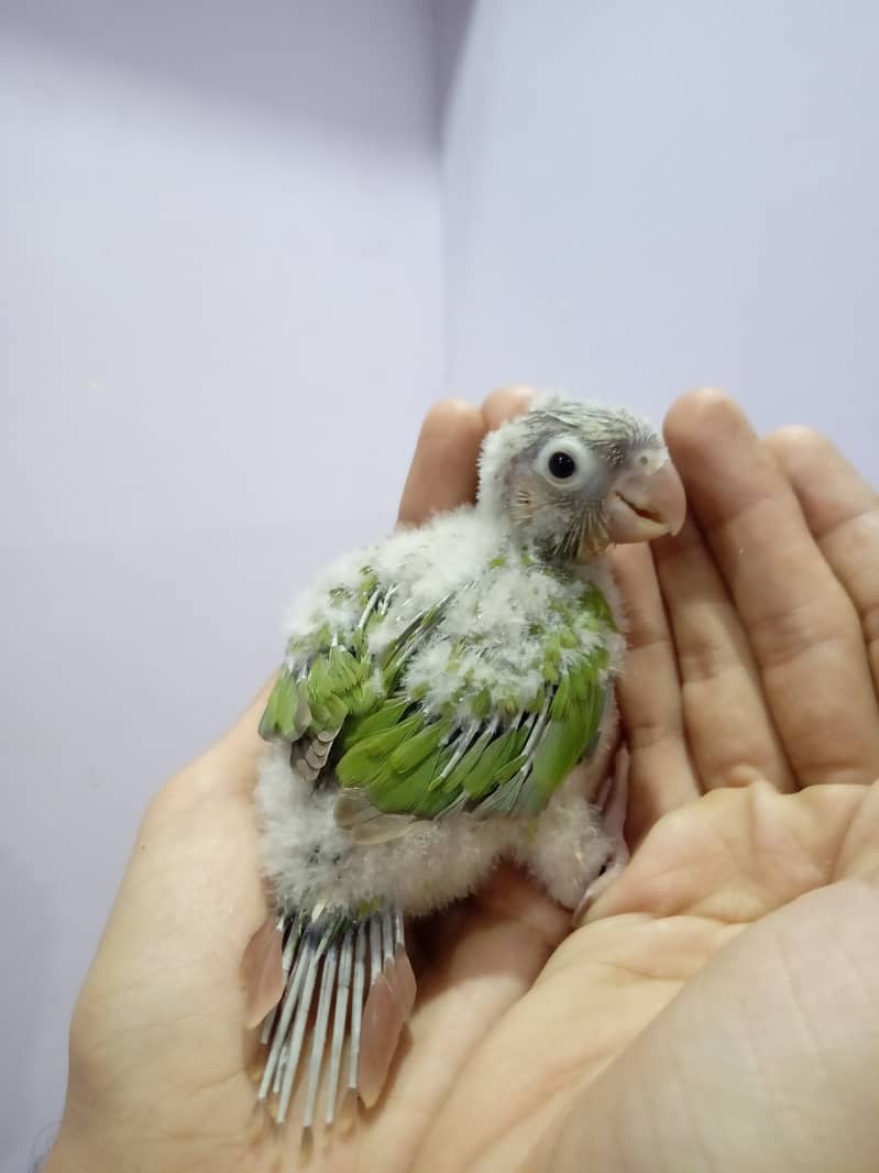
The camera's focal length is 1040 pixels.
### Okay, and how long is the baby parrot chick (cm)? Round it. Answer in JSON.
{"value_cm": 12}

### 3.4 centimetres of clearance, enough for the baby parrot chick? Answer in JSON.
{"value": false}

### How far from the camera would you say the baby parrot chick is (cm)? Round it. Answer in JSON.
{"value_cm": 15}

